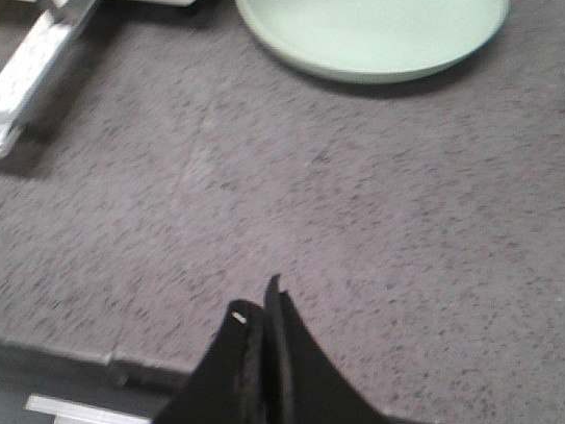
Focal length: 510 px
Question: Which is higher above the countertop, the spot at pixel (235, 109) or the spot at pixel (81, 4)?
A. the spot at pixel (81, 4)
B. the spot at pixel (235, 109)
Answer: A

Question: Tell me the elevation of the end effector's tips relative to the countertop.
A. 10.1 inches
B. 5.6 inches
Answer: B

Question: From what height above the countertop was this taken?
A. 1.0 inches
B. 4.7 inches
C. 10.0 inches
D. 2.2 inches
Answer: C

